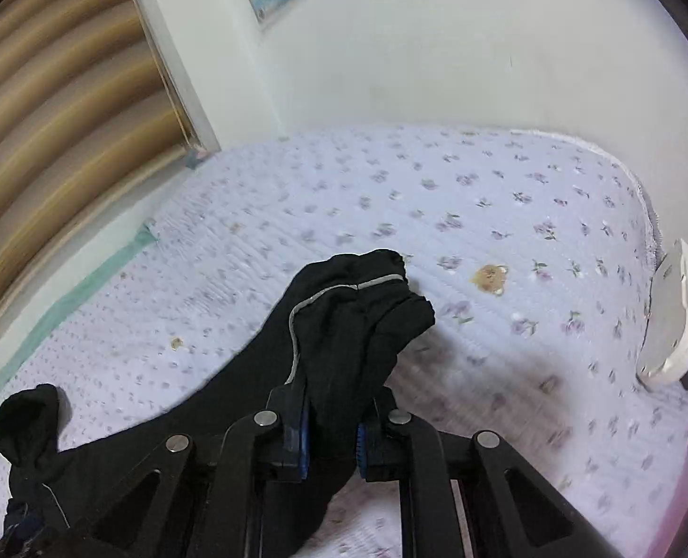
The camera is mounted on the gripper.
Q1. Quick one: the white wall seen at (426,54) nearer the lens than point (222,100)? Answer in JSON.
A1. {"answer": true}

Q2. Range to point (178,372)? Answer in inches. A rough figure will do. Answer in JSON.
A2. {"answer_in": 14}

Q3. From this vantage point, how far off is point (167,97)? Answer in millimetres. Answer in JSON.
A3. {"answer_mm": 664}

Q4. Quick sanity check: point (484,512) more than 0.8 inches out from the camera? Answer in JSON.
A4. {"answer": true}

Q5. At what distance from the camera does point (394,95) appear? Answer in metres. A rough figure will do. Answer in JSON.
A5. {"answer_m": 0.51}

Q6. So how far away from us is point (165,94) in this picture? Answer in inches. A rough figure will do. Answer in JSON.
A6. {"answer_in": 26}

